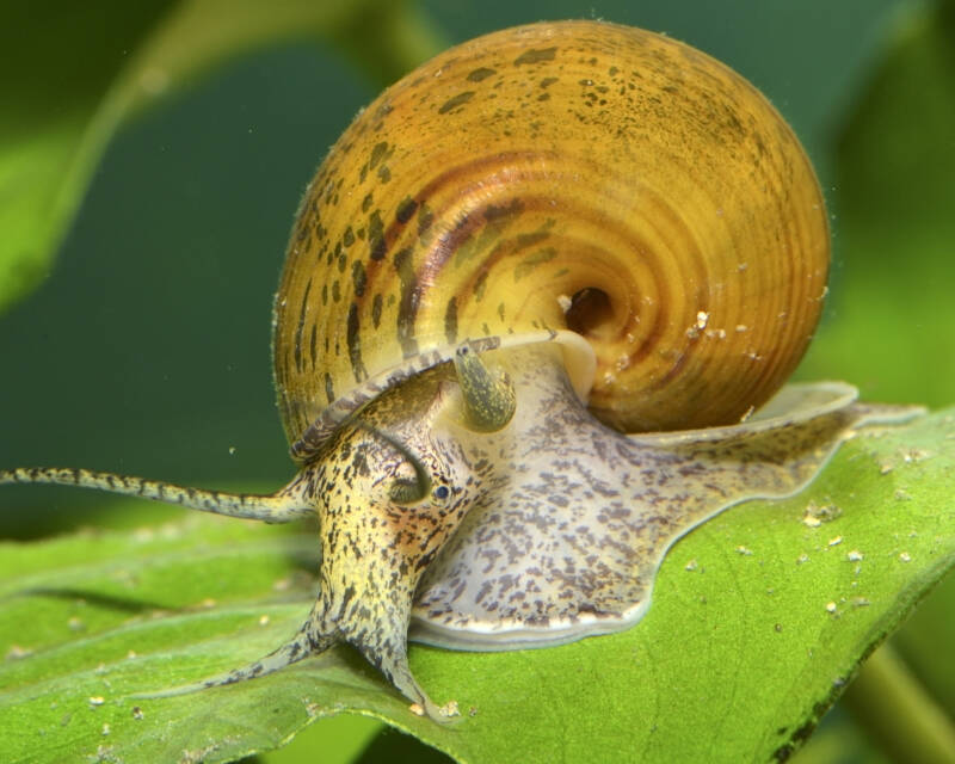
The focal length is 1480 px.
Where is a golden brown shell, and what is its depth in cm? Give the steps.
Pixel: (561, 227)
Endpoints: (294, 236), (824, 217)
Span in pixels = sqrt((824 - 294)^2 + (236 - 217)^2) = 530 px
True span ≈ 3.8 cm
Distance = focal length * true span / span in pixels = 1480 * 3.8 / 530 = 10.6 cm
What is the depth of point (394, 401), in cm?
10.7
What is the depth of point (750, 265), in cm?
10.8
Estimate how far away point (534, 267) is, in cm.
10.8
